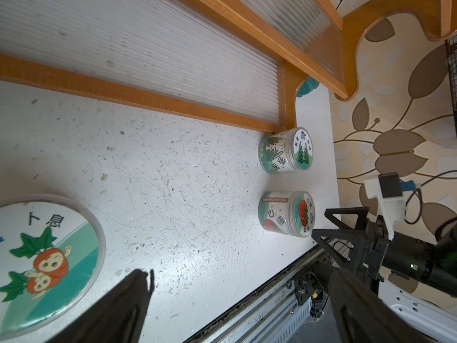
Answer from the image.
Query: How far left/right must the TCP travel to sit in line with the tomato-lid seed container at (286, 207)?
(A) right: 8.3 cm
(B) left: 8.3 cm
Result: (A) right: 8.3 cm
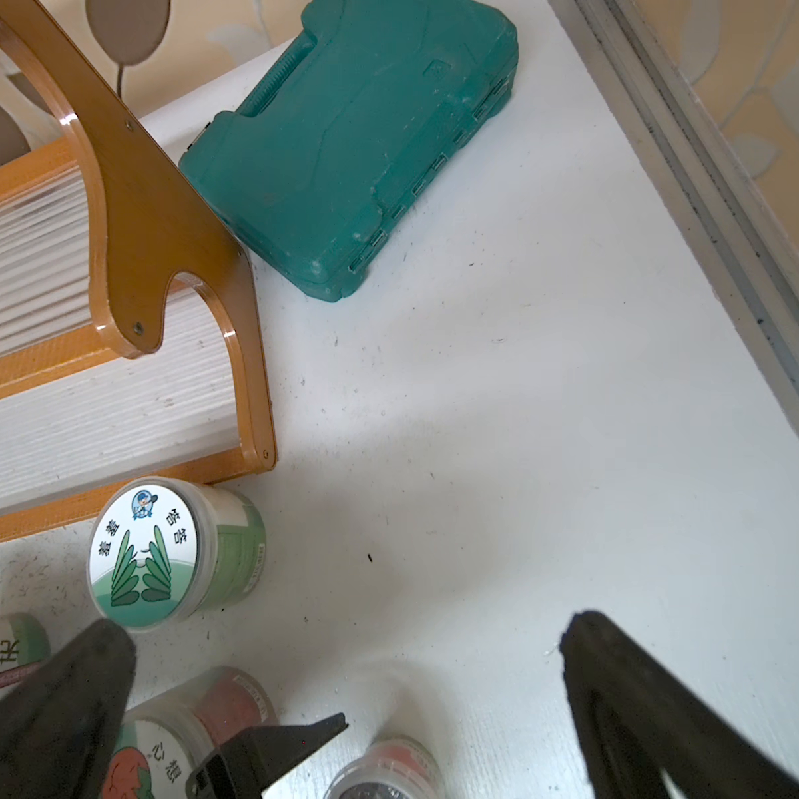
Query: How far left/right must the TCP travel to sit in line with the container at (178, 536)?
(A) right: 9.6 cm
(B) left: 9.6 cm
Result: (B) left: 9.6 cm
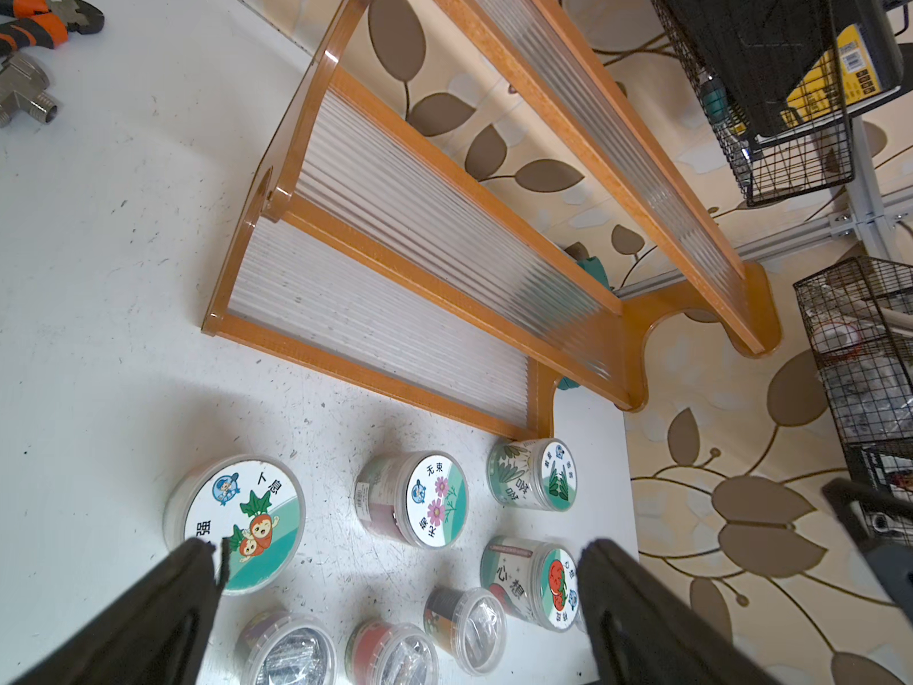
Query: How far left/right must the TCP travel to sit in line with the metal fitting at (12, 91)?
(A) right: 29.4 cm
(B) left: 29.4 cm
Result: (B) left: 29.4 cm
